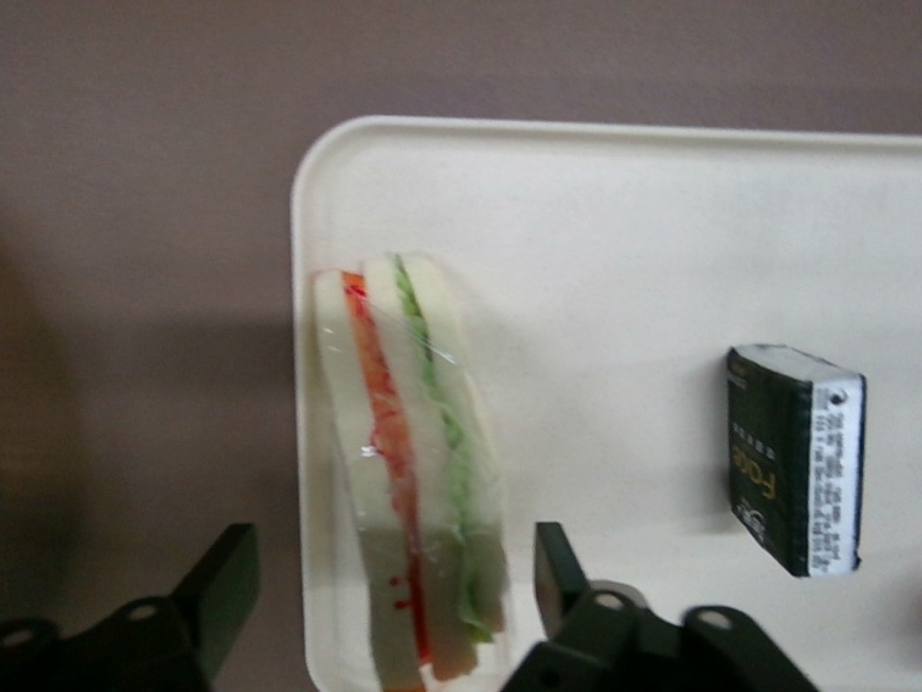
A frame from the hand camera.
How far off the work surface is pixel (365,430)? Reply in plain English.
It's 2.6 inches up.
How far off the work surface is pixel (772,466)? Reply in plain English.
It's 1.4 inches up.
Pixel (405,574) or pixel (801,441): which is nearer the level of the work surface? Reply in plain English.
It's pixel (801,441).
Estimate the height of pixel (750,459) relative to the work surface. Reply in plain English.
It's 0.8 inches up.
